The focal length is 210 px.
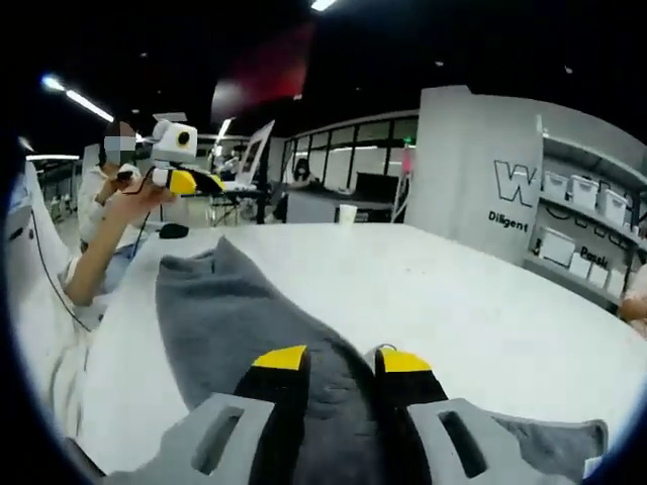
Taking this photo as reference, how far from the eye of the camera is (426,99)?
2.26m

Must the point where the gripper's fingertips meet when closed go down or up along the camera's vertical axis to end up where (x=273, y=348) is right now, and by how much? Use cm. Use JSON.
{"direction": "down", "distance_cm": 4.3}

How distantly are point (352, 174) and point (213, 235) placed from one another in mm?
4372

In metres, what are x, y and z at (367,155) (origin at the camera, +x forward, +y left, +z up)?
(4.150, -0.651, 2.049)

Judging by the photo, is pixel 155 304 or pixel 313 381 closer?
pixel 313 381

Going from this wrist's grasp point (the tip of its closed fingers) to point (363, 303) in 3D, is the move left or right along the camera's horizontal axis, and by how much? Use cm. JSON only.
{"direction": "right", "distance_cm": 3.0}

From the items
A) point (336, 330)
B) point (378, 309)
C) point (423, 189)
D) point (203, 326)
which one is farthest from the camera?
point (423, 189)

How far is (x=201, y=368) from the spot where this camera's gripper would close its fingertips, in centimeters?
14.6

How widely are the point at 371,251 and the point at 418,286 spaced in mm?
211

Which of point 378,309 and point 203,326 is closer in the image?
point 203,326

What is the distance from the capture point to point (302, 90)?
19.59 inches

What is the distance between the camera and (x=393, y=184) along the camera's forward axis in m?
3.04

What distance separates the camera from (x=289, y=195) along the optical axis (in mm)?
2968

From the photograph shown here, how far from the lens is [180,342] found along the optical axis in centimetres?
16.8

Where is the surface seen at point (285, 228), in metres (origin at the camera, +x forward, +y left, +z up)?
(0.706, 0.171, 0.080)

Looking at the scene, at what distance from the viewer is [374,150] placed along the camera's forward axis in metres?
3.99

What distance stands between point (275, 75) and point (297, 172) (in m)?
2.86

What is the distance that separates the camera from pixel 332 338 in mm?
230

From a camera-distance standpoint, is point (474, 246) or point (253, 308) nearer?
point (253, 308)

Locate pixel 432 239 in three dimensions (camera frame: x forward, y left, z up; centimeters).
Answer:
(87.0, -41.7, 5.5)

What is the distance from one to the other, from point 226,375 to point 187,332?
0.08 meters

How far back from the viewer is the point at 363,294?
1.151 ft

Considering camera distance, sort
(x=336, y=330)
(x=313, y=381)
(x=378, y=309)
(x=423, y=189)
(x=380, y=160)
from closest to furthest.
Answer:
(x=313, y=381)
(x=336, y=330)
(x=378, y=309)
(x=423, y=189)
(x=380, y=160)

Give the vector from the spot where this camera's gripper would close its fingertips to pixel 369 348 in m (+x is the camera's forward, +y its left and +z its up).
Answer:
(0.100, -0.027, -0.054)

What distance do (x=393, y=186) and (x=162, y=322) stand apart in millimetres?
3215

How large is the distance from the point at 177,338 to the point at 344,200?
2.38 metres

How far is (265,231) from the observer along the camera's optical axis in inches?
25.15
